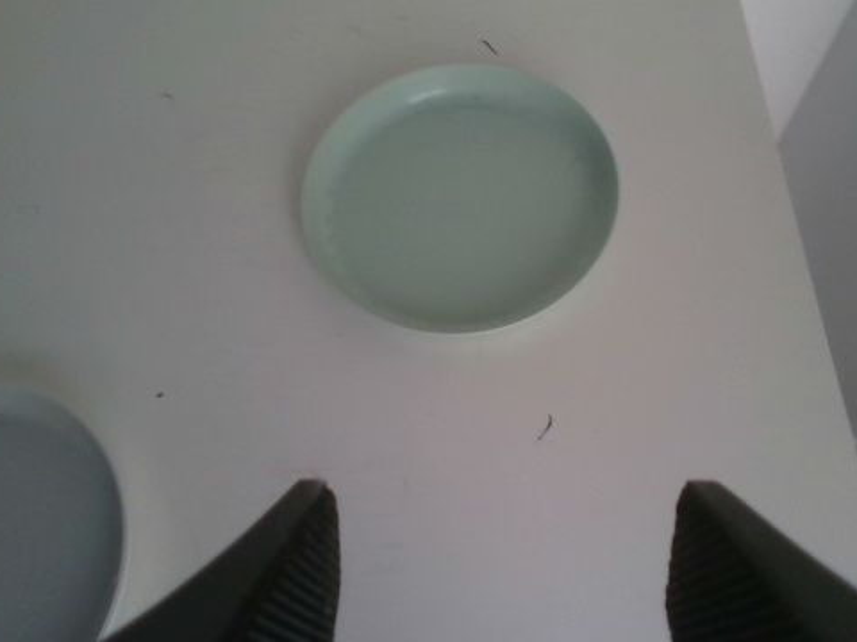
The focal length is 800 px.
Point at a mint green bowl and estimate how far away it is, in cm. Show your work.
Position in the image: (463, 184)
Edge pixels: (302, 198), (616, 198)
Size in the image = 616 − 302 = 314 px
Physical size ≈ 18.4 cm
Distance from the camera = focal length × physical size ÷ size in the image = 800 × 18.4 ÷ 314 = 46.9 cm
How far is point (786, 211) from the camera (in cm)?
47.0
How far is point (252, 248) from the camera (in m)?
0.48
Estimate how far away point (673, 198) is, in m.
0.48
